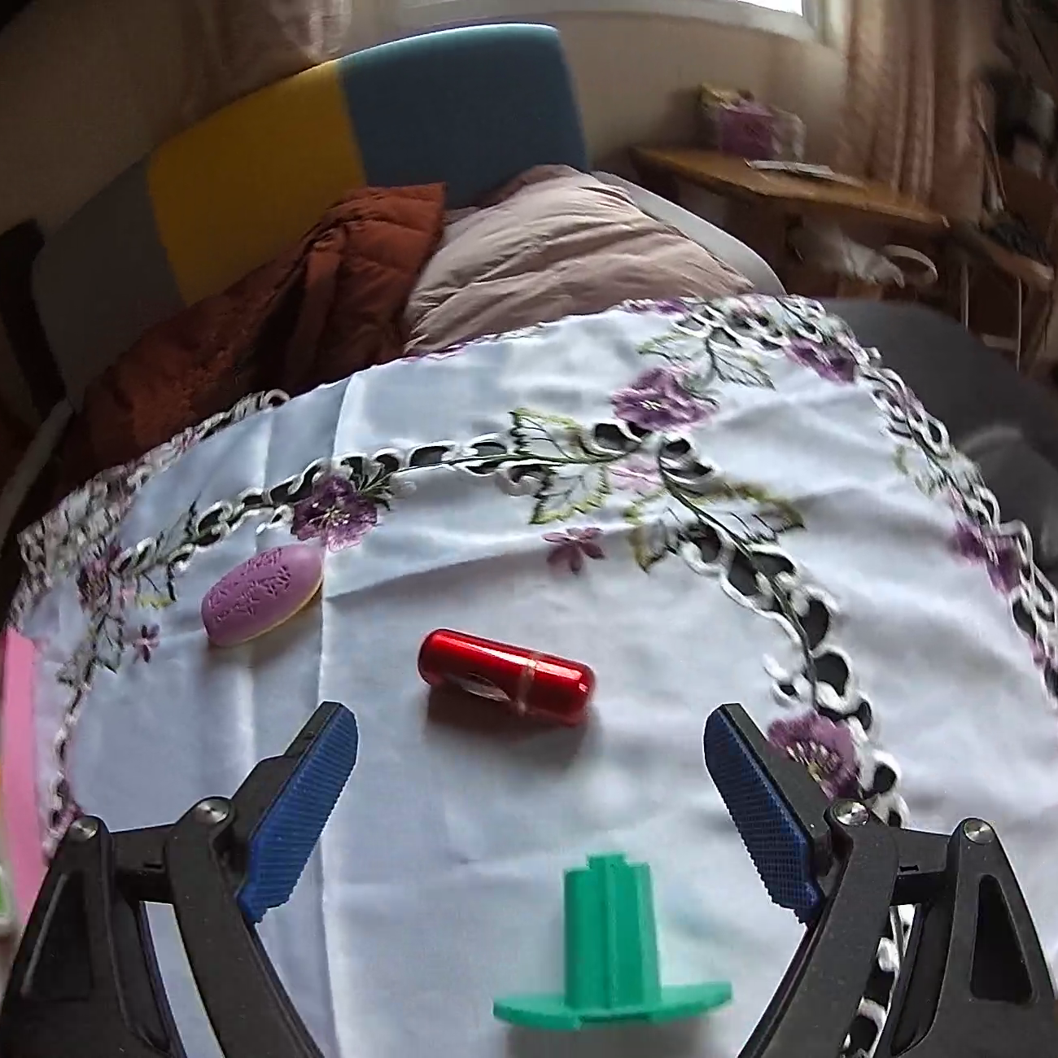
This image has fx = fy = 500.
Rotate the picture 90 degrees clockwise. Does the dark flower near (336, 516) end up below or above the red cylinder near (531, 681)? above
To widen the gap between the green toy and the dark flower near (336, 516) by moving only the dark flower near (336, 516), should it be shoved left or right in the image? left
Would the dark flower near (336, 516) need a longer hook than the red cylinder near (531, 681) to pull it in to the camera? yes
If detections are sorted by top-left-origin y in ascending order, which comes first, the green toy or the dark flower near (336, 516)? the dark flower
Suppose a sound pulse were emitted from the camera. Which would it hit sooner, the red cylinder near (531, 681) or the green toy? the green toy
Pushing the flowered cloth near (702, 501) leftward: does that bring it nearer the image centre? yes
